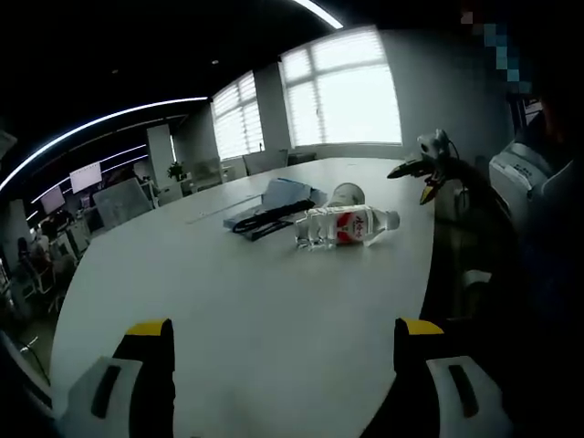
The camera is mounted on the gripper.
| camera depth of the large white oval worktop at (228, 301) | 8.4 in |
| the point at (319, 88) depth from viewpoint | 94.9 in |
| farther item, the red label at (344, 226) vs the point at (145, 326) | The red label at (344, 226) |
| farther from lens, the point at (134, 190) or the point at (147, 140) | The point at (147, 140) |
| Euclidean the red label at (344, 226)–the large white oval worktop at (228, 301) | 7.7 in |
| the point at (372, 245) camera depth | 11.2 in |
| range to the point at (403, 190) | 21.1 in |
